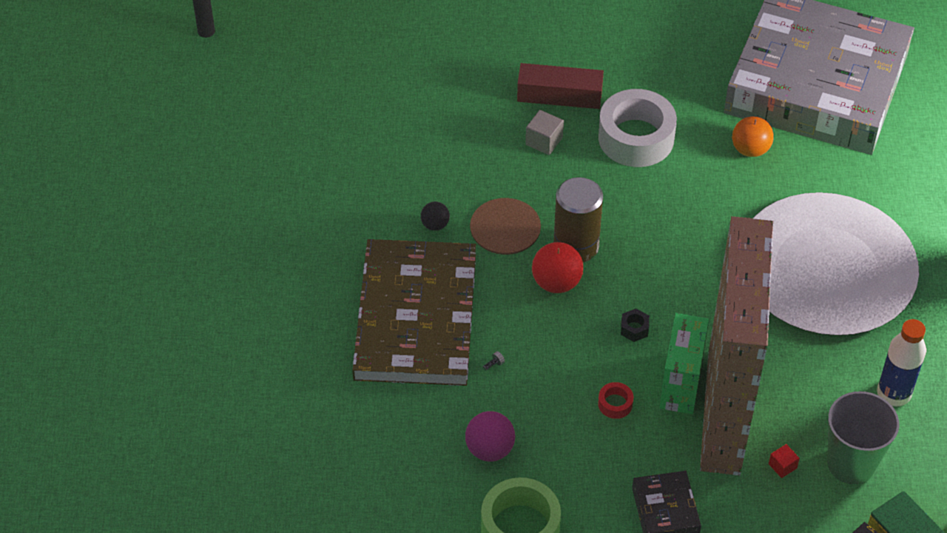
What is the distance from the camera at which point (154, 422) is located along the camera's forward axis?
2617mm

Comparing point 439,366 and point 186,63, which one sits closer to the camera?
point 439,366

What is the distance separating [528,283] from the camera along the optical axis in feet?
9.058

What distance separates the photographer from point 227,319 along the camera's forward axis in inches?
107.18

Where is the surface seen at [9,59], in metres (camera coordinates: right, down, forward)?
(-0.729, -0.325, 3.031)

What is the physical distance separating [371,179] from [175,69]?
1.264ft

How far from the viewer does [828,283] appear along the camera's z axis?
9.044ft

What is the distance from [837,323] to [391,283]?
630 millimetres

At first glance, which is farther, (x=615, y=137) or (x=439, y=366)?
(x=615, y=137)

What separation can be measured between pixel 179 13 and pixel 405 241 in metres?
0.614

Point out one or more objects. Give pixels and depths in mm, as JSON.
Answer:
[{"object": "nut", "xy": [635, 318], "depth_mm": 2712}, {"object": "box", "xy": [737, 345], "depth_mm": 2335}]

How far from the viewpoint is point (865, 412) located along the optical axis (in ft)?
8.344

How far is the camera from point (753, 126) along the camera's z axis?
286.9 centimetres

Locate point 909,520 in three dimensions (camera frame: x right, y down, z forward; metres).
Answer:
(0.562, 0.327, 2.482)

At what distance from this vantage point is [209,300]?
107.99 inches

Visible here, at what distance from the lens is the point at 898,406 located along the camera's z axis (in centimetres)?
263.3

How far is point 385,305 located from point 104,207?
46.7cm

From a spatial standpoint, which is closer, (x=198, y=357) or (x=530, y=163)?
(x=198, y=357)
